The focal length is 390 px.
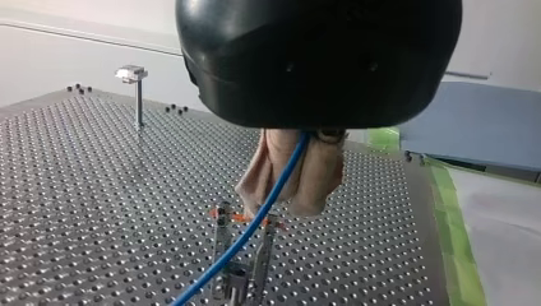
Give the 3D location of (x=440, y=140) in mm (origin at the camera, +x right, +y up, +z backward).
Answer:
(366, 53, -858)

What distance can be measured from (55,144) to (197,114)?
0.309m

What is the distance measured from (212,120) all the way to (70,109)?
0.284 m

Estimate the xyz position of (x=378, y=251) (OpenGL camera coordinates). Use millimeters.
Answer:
(130, -109, -487)

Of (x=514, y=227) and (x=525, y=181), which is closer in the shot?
(x=514, y=227)

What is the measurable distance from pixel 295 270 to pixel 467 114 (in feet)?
2.476

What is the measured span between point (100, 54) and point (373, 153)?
1.049 metres

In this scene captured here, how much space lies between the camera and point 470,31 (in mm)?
1249

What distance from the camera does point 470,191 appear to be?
2.269ft

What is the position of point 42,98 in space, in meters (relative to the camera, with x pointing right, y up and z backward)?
(-0.489, 0.140, -0.820)

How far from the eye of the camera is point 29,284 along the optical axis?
361 millimetres

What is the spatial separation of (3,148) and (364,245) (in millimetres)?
556

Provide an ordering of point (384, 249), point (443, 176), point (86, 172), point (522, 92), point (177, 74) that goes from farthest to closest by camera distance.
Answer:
point (177, 74) > point (522, 92) > point (443, 176) > point (86, 172) > point (384, 249)

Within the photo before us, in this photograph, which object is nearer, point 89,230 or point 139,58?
point 89,230

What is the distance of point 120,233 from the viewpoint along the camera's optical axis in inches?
17.59

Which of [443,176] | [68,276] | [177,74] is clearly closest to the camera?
[68,276]

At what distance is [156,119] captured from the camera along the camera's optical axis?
800 mm

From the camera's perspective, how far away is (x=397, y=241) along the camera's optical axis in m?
0.511

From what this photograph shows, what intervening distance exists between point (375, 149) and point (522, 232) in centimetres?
31.1

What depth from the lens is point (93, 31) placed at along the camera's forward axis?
1373mm

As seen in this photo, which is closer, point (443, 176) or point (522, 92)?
point (443, 176)

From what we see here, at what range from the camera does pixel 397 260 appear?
0.473 meters

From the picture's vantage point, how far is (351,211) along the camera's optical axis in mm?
566
